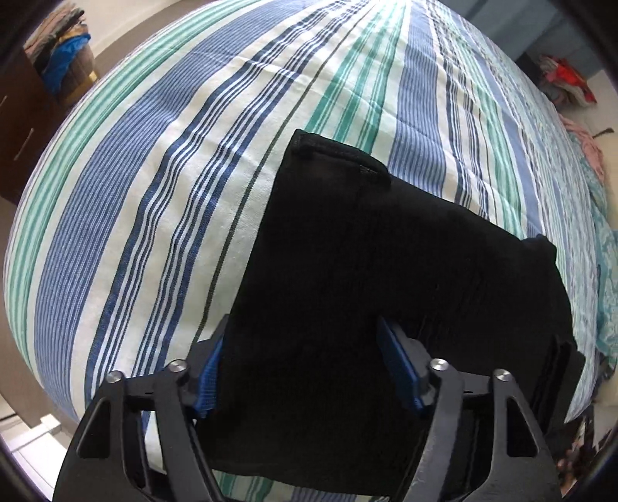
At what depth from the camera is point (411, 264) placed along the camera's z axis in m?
0.10

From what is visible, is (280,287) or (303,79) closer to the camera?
(280,287)

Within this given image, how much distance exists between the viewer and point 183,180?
0.12m

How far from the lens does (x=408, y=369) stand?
2.80 inches

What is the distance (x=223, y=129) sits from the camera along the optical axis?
0.416 ft

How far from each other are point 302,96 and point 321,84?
26 millimetres

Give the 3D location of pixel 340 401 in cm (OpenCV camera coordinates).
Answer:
(1.6, 6.8, 9.7)

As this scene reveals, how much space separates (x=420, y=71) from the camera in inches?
8.12

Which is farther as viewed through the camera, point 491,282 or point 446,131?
point 446,131

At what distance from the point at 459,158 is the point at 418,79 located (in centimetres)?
11.7

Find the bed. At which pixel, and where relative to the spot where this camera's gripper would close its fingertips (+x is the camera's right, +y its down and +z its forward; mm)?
[162,185], offset (-80, -75, -18)

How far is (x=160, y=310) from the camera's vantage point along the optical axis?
0.339ft

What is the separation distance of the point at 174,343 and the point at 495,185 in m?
0.31

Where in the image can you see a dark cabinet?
[19,128]

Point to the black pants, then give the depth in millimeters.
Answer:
[394,290], 99 millimeters

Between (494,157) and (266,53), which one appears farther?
(494,157)

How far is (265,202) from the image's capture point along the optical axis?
12.3 cm

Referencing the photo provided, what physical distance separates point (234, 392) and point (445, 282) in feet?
0.37

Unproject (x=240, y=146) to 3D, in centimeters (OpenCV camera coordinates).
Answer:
(-3.9, -6.5, 12.7)

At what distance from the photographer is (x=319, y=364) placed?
0.10 m
